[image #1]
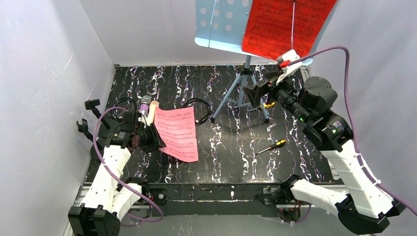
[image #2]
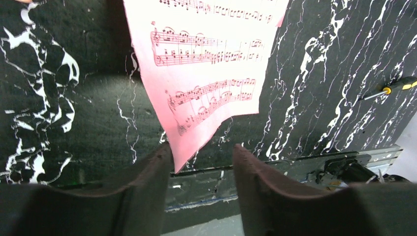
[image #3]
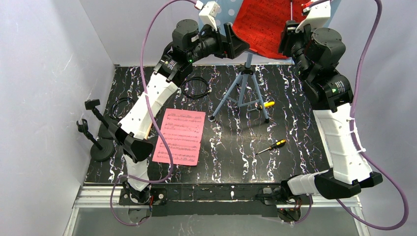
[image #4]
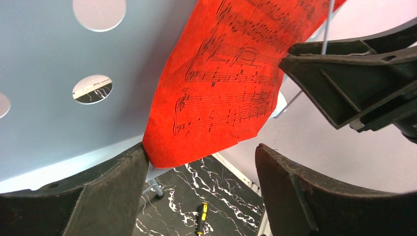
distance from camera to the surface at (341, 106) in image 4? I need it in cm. 19.5
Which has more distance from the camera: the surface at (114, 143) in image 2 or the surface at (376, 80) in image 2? surface at (376, 80) in image 2
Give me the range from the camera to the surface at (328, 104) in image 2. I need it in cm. 39.0
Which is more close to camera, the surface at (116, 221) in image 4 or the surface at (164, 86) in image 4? surface at (116, 221) in image 4
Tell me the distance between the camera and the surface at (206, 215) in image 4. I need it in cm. 62.9
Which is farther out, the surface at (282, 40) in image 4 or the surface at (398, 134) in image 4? surface at (398, 134) in image 4
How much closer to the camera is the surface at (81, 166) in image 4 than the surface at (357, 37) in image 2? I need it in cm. 19.9
